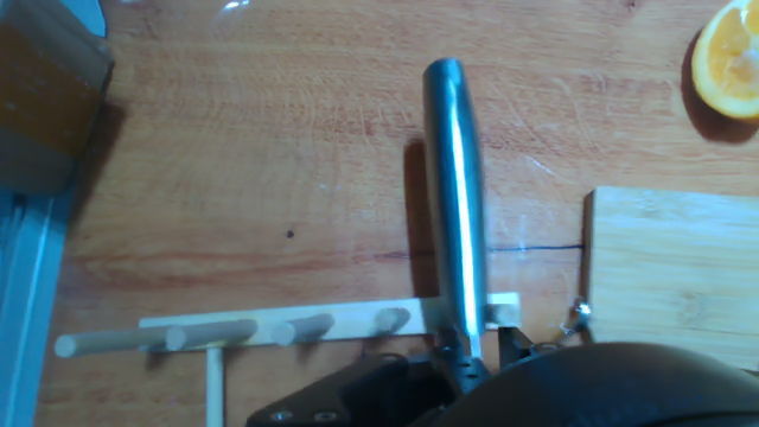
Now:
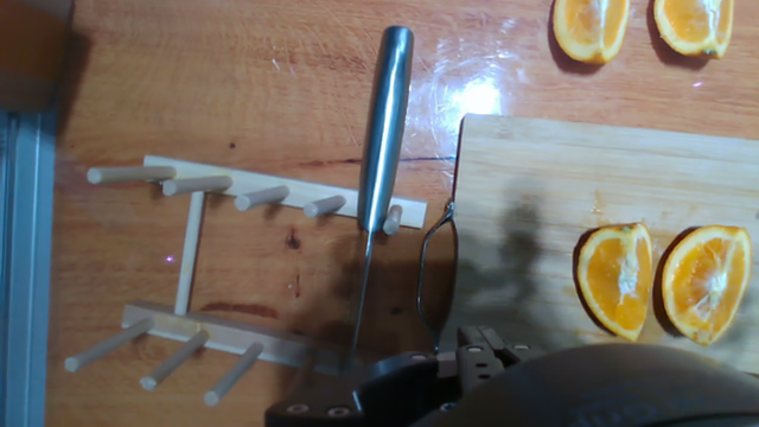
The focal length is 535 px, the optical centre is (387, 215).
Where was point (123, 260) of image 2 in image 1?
[135, 388]
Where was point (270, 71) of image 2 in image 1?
[342, 145]
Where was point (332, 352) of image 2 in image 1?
out of view
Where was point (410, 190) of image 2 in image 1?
[522, 288]
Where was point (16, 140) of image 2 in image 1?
[17, 231]
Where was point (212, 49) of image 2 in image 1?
[272, 120]
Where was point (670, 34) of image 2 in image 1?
out of view
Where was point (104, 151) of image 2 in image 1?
[127, 243]
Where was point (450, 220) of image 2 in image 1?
[583, 327]
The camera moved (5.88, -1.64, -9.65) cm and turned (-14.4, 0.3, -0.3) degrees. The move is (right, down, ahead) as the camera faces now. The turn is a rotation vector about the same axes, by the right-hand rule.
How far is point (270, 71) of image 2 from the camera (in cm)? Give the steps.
Match in image 1: (342, 145)
Lens distortion: small
With the camera's turn undone = (342, 145) rotated by (14.4, -0.3, 0.3) degrees = (337, 0)
Disparity in y = 0 - 71 = -71 px
Pixels from centre = 0 - 215 = -215 px
Depth = (focal length · move down - pixels from centre · move ahead) / disparity = (535 · (-1.64) - (-215) · (-9.65)) / (-71) = (-877.4 - 2074.75) / (-71) = -2952.15 / (-71) = 41.6 cm
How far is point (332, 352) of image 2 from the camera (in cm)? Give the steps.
Match in image 1: out of view, so can't triangulate
Estimated depth ≈ 40.9 cm
